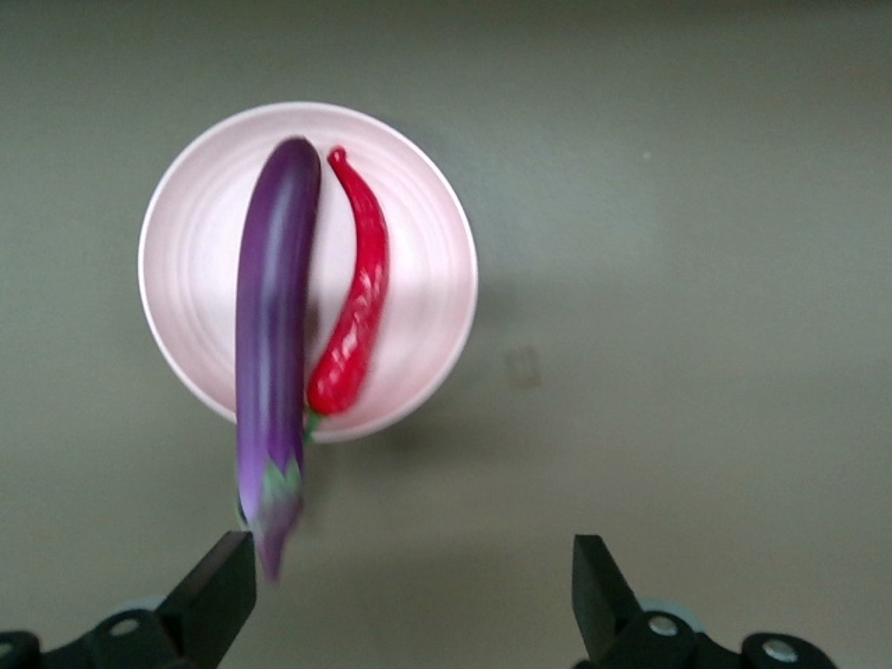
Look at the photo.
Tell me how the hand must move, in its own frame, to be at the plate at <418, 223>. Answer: 1.0 centimeters to the left, 11.9 centimeters up and 18.2 centimeters forward
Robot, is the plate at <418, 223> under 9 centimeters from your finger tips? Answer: no
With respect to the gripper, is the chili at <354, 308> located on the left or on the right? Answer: left
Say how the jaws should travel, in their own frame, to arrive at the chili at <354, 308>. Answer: 4.7 centimeters to the left, 6.7 centimeters up and 16.3 centimeters forward
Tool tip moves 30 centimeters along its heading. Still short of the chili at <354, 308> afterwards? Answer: no
